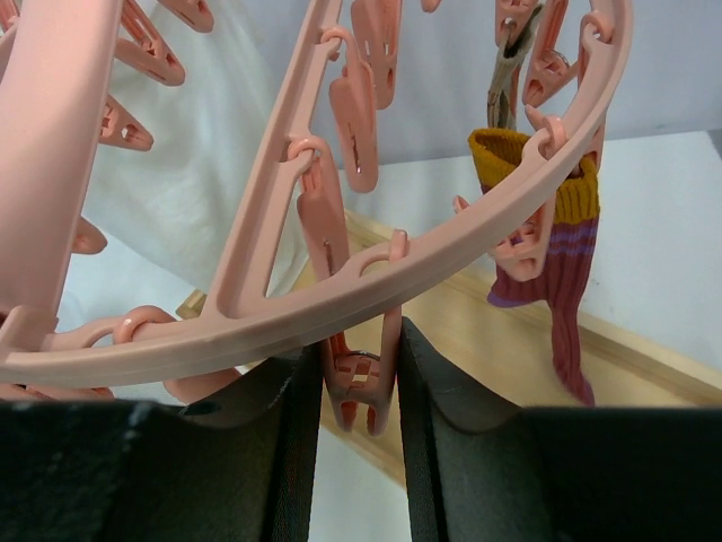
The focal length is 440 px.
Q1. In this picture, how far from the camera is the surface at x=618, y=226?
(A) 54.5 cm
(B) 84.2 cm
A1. (A) 54.5 cm

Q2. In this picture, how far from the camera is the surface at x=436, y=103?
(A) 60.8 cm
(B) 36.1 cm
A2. (A) 60.8 cm

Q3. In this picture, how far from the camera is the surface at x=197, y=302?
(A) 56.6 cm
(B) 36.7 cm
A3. (A) 56.6 cm

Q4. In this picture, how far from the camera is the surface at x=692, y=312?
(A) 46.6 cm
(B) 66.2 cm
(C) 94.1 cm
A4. (A) 46.6 cm

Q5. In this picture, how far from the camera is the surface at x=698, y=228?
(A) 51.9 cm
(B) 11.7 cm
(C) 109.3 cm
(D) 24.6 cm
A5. (A) 51.9 cm

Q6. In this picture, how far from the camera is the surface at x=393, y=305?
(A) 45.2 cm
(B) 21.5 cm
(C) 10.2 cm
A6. (C) 10.2 cm

